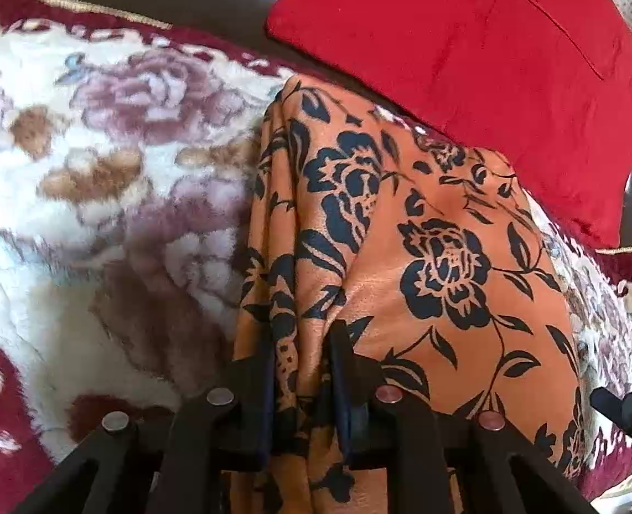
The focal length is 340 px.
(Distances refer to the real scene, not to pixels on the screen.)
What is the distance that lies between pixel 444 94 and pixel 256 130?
1.055 feet

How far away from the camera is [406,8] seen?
0.354 meters

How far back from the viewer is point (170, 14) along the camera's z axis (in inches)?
11.92

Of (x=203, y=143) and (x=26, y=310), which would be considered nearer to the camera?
(x=26, y=310)

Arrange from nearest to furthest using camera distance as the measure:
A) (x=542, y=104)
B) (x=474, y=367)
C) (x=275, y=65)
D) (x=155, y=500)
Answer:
(x=155, y=500), (x=474, y=367), (x=275, y=65), (x=542, y=104)

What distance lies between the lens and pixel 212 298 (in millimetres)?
154

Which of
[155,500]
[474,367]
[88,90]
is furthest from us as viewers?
[88,90]

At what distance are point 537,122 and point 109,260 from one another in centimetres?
61.1

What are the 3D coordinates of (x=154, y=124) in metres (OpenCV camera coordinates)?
(-0.108, -0.089, 0.199)

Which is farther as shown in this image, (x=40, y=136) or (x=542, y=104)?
(x=542, y=104)

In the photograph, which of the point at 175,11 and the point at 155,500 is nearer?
the point at 155,500

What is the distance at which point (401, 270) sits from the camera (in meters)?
0.155

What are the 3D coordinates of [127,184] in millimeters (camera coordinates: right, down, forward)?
(-105, -40, 168)

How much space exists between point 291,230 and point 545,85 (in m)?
0.570

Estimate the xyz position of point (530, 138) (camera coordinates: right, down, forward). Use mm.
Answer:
(363, -191, 466)

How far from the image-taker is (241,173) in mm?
203

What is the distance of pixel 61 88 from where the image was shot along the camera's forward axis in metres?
0.185

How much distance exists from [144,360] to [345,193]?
0.376ft

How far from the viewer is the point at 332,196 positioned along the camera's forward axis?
147 mm

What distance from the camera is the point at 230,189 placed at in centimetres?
19.3

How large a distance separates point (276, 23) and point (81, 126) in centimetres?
26.7

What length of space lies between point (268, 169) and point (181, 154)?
0.222ft

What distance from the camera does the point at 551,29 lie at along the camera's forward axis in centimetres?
39.0
